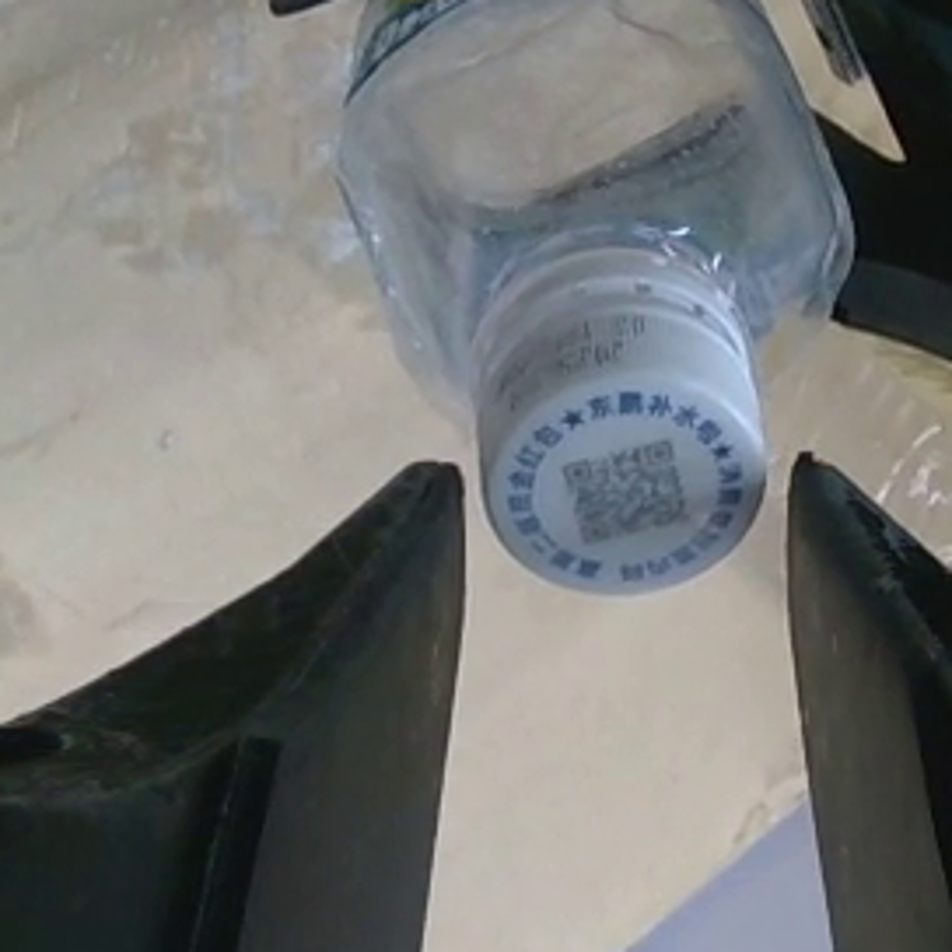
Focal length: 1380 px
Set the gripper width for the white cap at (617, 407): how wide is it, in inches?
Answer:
1.1in
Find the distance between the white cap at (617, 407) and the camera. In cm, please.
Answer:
13.7cm
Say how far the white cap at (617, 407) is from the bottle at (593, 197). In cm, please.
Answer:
4.4cm
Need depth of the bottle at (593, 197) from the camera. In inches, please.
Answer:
6.8in
